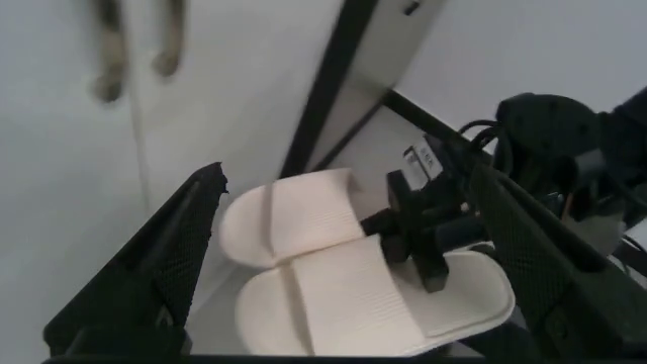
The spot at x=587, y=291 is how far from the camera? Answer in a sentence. In camera coordinates, the spot at x=587, y=291 has a depth of 7cm.
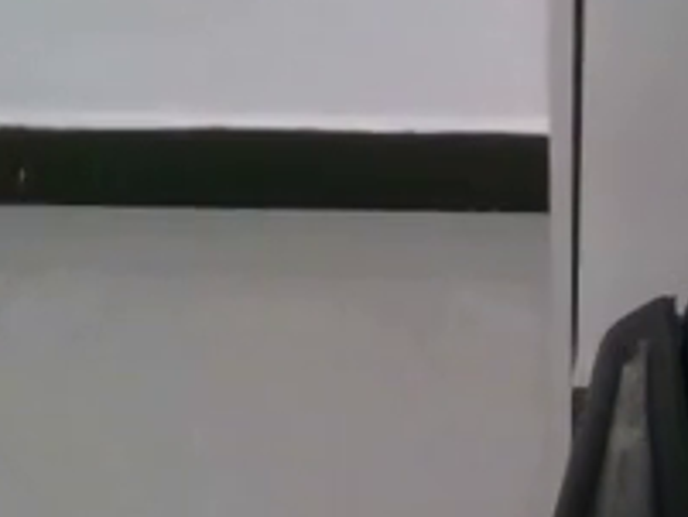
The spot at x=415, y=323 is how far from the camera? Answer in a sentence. In camera coordinates, the spot at x=415, y=323 has a depth of 65cm.
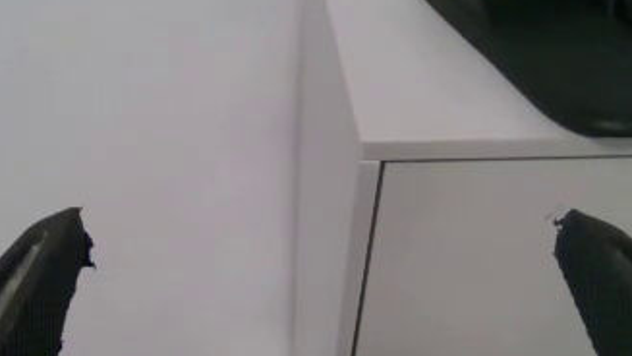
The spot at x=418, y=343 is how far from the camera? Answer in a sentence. In camera coordinates, the spot at x=418, y=343 has a depth of 29cm.
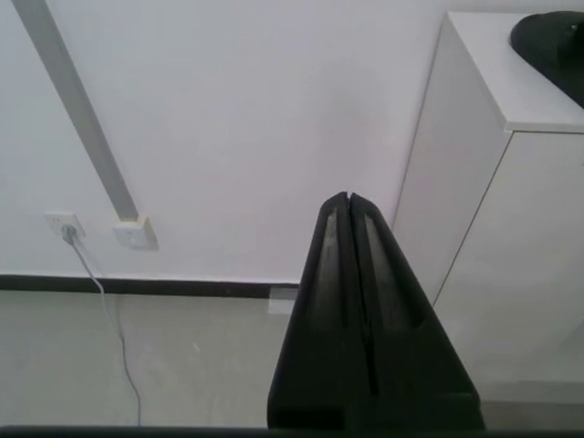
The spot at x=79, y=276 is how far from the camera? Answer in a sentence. In camera coordinates, the spot at x=79, y=276 has a depth of 88cm.
